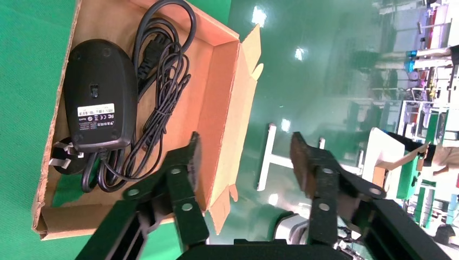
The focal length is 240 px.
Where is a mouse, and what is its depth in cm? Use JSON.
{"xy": [98, 102], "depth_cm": 19.9}
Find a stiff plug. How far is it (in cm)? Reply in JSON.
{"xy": [64, 153], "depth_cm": 21.0}
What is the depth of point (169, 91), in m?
0.261
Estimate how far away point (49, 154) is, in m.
0.185
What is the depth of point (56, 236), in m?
0.194
